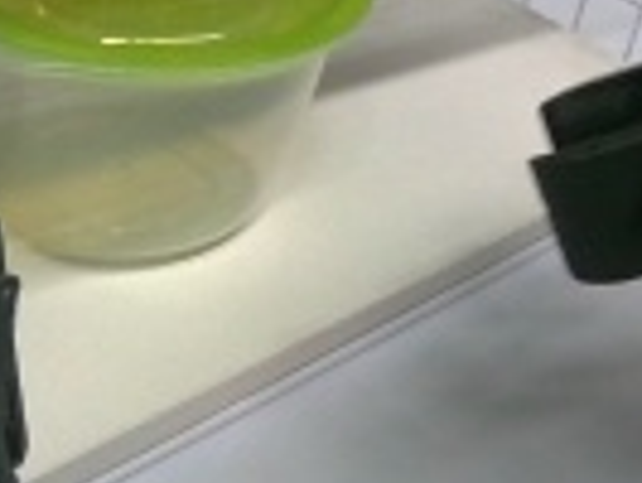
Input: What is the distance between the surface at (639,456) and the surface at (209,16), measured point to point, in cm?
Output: 14.4 cm
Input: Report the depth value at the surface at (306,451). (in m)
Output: 0.230 m
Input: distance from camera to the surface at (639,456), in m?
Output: 0.243 m
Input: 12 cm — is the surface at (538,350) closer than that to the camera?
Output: no
